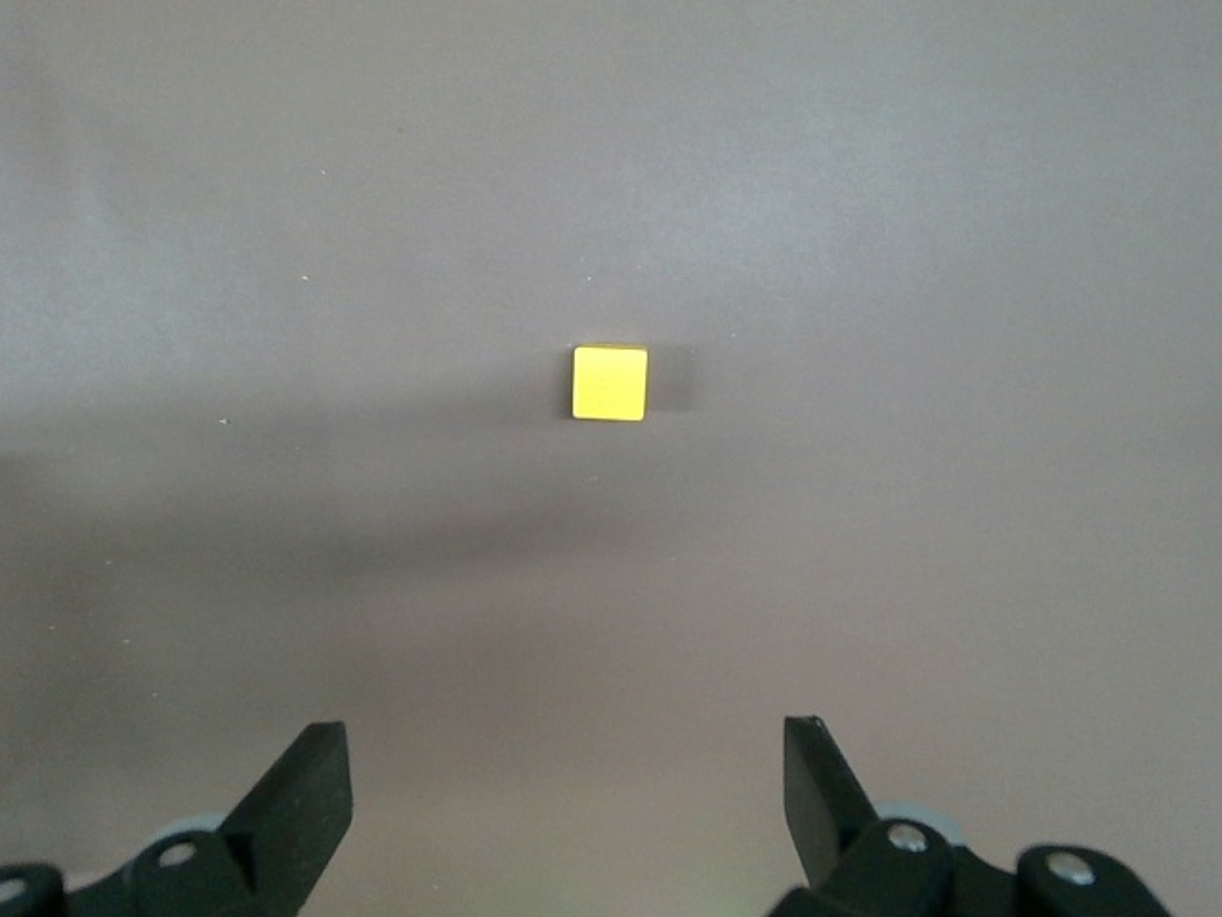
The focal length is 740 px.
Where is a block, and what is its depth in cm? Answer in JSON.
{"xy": [611, 381], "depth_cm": 52.0}
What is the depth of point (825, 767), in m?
0.126
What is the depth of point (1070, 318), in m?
0.538
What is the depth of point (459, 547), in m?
0.598
